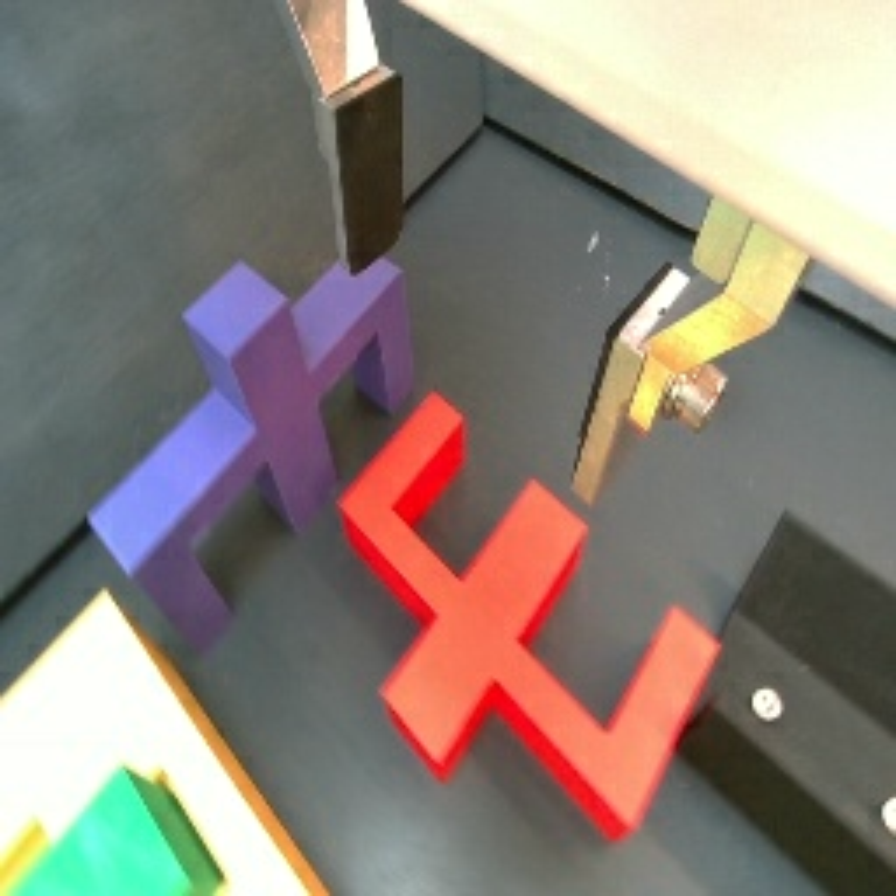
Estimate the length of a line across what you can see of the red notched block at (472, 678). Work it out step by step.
Real size ~ 10.5 cm
Edges: (415, 744), (579, 558)
Size in pixels = sqrt((579 - 415)**2 + (744 - 558)**2) = 248 px
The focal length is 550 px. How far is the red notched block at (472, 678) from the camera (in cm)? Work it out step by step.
Distance = focal length * real size / size in pixels = 550 * 10.5 / 248 = 23.3 cm
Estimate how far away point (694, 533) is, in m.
0.274
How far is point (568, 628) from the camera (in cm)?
25.6
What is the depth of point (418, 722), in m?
0.212
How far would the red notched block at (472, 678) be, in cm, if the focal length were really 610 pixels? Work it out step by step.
Distance = focal length * real size / size in pixels = 610 * 10.5 / 248 = 25.8 cm
